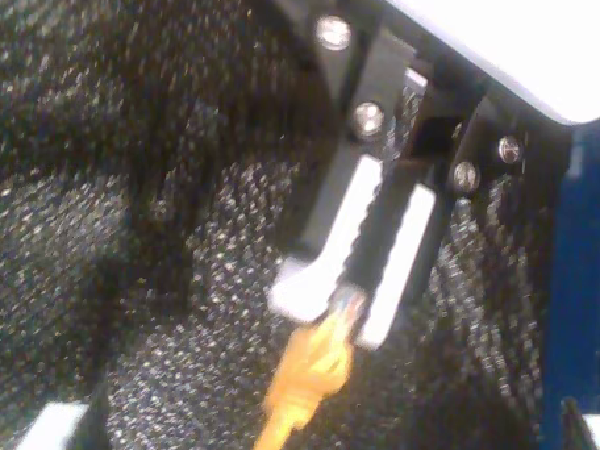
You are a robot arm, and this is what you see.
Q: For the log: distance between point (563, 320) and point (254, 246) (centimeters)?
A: 25.2 cm.
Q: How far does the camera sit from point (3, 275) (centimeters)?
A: 45.2 cm.
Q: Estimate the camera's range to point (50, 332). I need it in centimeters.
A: 45.7 cm.
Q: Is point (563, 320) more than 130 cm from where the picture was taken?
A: No.
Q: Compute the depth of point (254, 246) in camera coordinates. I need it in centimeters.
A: 49.6 cm.
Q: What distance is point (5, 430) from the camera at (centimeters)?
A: 44.3 cm.
